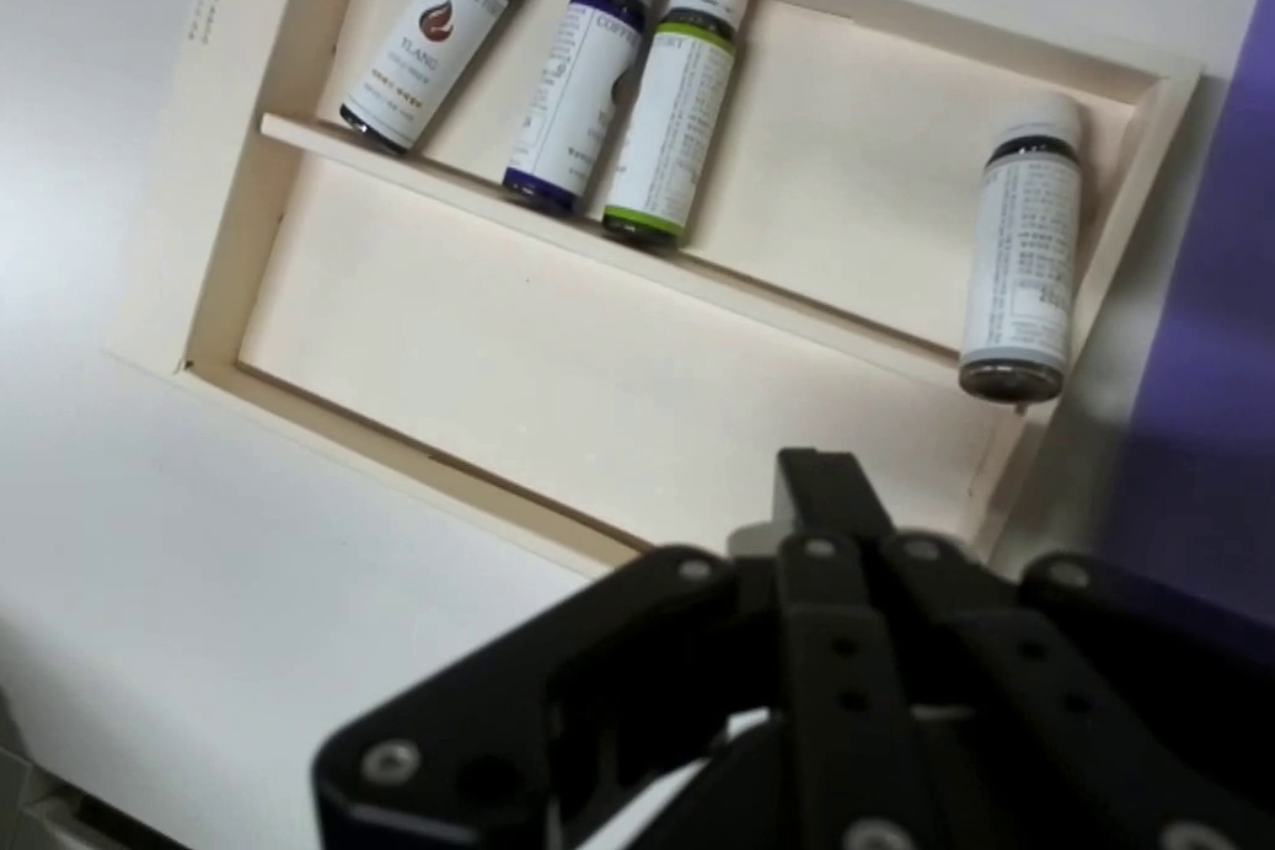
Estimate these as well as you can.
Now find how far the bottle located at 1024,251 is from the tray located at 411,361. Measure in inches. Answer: 7.4 in
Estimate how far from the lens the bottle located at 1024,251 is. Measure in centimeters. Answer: 21.3 cm
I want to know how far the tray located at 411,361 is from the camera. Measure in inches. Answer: 11.7 in
